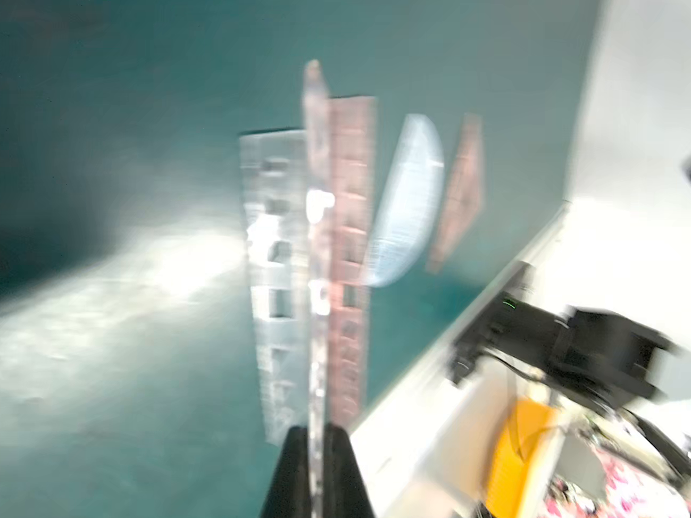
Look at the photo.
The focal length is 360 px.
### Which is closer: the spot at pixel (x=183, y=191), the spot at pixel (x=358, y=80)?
The spot at pixel (x=183, y=191).

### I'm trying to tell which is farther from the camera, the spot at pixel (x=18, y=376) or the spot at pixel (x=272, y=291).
The spot at pixel (x=272, y=291).

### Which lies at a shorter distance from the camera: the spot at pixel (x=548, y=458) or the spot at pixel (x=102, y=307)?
The spot at pixel (x=102, y=307).

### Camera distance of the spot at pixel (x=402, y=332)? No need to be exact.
29 cm.

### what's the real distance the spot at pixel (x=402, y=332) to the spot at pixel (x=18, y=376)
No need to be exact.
24 cm.

